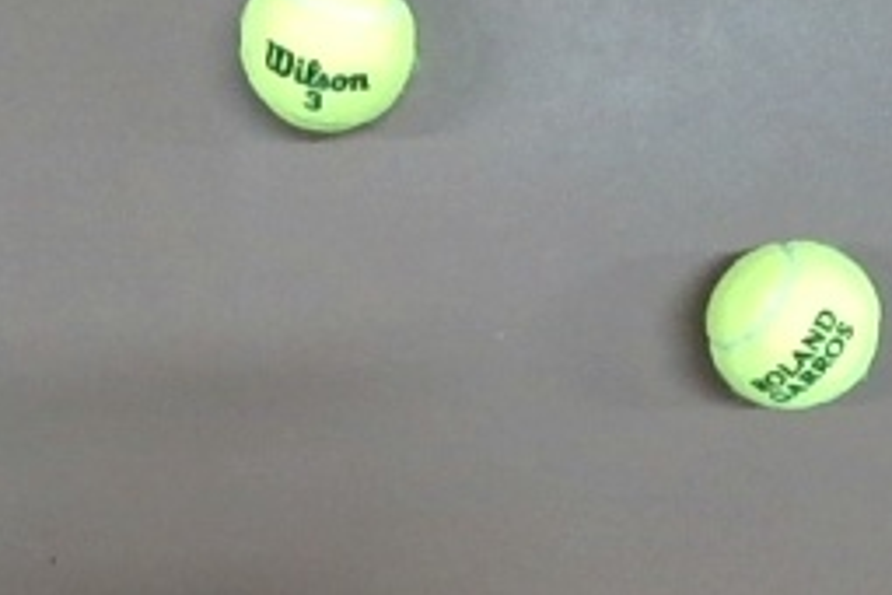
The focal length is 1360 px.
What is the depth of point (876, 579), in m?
0.61
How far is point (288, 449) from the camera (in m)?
0.60
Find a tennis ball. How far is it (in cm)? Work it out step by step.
Location: (330, 50)
Opposite edges: (243, 40), (414, 40)
Size in pixels = 414 - 243 = 171 px
Actual size ≈ 6.5 cm
Depth = focal length × actual size / size in pixels = 1360 × 6.5 / 171 = 51.7 cm
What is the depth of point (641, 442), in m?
0.60
